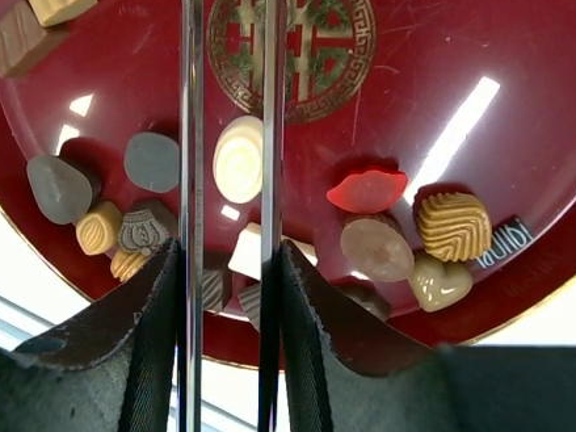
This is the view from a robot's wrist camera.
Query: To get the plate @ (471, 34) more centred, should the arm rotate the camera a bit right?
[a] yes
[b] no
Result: [a] yes
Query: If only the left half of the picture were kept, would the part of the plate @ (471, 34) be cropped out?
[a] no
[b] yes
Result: [b] yes
